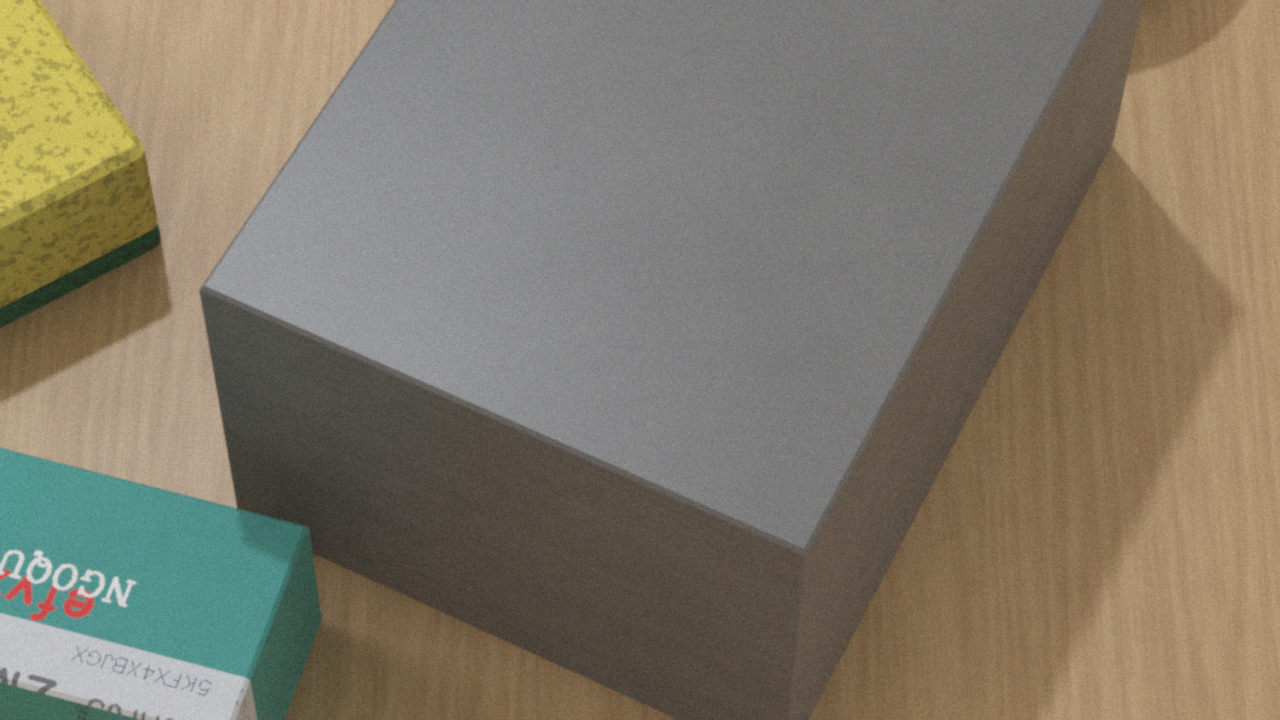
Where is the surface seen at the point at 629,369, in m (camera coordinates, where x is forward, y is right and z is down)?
(0.644, -0.002, 0.002)

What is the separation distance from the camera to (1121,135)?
0.782 metres

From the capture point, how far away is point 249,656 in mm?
667

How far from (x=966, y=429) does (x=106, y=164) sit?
0.187 metres

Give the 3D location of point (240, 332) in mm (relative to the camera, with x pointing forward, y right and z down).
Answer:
(659, -74, -5)

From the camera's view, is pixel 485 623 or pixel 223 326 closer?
pixel 223 326

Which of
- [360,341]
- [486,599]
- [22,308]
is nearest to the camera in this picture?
[360,341]

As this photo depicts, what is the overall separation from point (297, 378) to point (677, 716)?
106 mm

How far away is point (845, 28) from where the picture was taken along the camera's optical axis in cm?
68.6

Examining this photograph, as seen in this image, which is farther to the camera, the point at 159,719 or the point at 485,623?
the point at 485,623

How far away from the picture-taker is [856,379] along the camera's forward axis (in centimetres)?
64.4

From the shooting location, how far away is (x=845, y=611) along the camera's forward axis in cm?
69.3

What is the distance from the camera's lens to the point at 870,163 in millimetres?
669

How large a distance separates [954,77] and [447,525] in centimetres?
13.0

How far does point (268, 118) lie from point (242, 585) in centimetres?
14.4

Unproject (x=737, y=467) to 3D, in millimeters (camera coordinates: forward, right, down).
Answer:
(634, 17, 19)

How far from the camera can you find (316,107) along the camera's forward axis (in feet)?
2.570

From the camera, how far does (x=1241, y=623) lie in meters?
0.718

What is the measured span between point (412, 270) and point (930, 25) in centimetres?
11.4

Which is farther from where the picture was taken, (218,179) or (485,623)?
(218,179)

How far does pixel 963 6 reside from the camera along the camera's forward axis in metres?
0.689

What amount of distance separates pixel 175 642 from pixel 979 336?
172 mm

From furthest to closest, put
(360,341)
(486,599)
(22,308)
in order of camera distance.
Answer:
(22,308)
(486,599)
(360,341)
